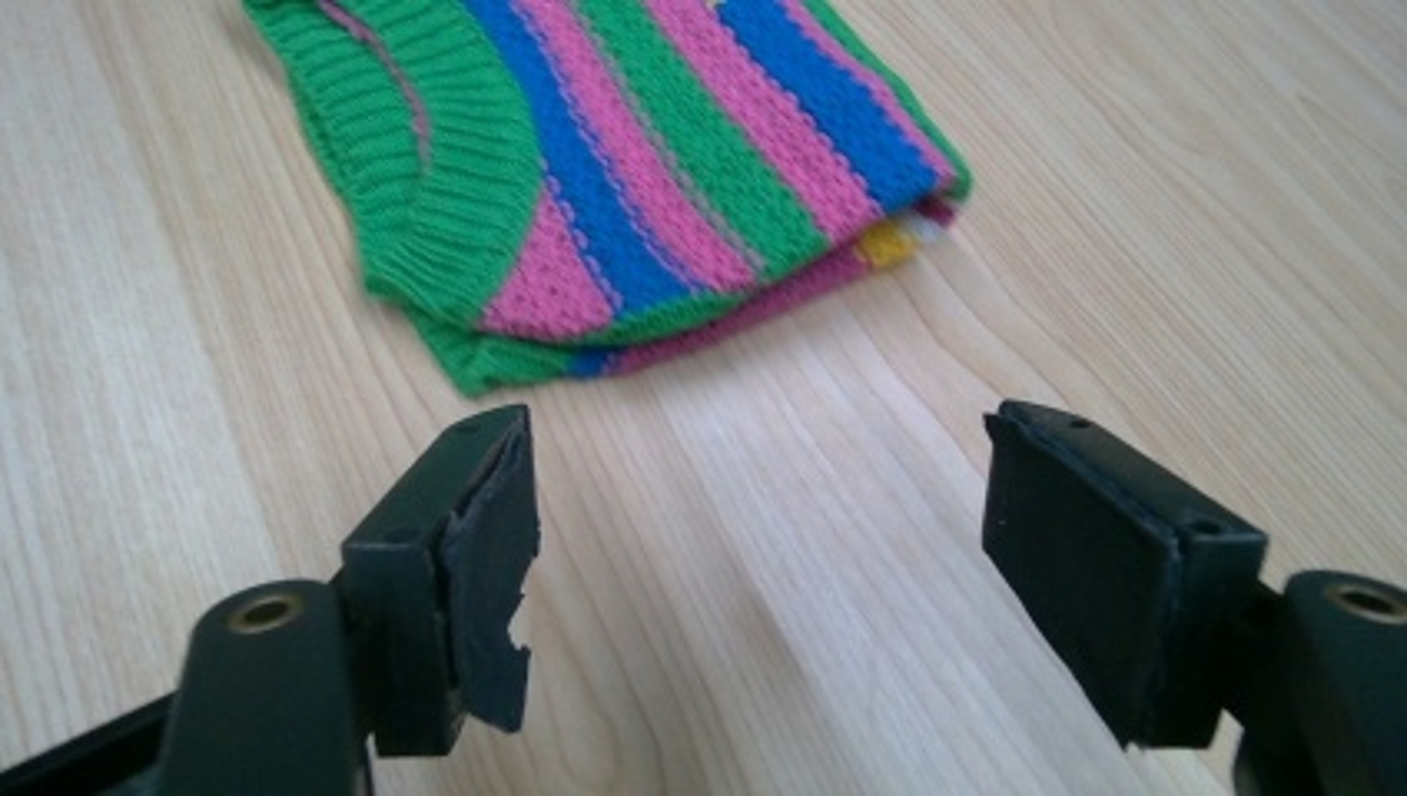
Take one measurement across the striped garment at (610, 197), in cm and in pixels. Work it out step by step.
Physical size: about 13.8 cm
Edges: (343, 197), (960, 197)
Size in the image = 960 - 343 = 617 px
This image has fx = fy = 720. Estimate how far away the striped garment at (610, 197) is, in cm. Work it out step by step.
Distance from the camera = focal length * physical size / size in the image = 720 * 13.8 / 617 = 16.1 cm
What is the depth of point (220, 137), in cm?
16.4
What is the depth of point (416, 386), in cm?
14.6
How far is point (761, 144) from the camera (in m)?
0.156
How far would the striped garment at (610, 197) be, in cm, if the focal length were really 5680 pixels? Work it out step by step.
Distance from the camera = focal length * physical size / size in the image = 5680 * 13.8 / 617 = 127.0 cm
